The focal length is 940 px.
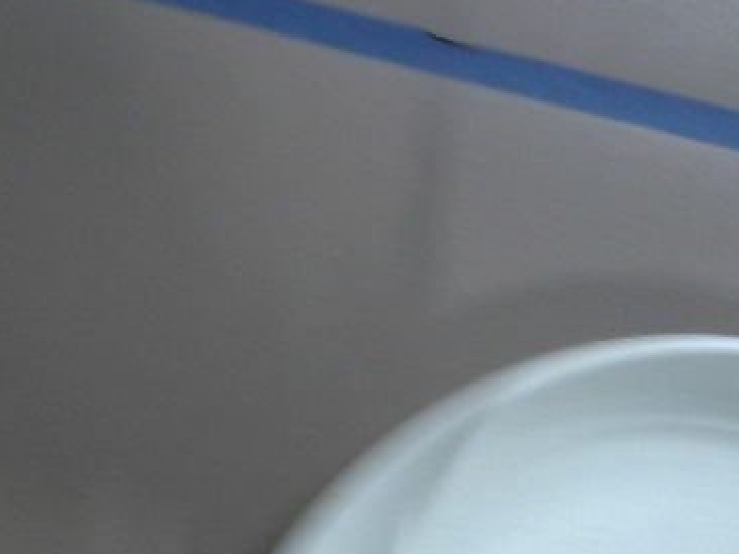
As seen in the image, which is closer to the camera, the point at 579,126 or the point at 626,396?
the point at 626,396

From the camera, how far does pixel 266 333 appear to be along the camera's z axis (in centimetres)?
22.5

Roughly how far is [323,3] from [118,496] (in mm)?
128

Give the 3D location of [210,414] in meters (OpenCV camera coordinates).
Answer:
(-0.038, 0.033, 0.223)

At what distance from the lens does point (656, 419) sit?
218mm

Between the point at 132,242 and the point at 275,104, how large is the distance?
0.156 feet

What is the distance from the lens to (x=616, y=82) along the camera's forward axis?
237mm

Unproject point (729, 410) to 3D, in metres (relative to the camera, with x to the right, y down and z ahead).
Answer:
(0.084, 0.031, 0.218)

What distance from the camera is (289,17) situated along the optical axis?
0.23 meters

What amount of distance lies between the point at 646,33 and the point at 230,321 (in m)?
0.12

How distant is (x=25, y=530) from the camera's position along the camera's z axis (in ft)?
0.72

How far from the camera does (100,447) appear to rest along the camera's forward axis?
0.22 meters

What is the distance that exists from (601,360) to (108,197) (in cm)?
12.0

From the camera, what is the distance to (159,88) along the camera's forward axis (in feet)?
0.76

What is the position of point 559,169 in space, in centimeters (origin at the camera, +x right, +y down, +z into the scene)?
(4.7, -2.6, 23.4)

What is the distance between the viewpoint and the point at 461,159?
233 mm

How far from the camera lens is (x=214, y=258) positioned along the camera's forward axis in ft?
0.74

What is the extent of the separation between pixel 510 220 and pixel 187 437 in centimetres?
9.4

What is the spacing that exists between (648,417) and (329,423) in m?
0.07
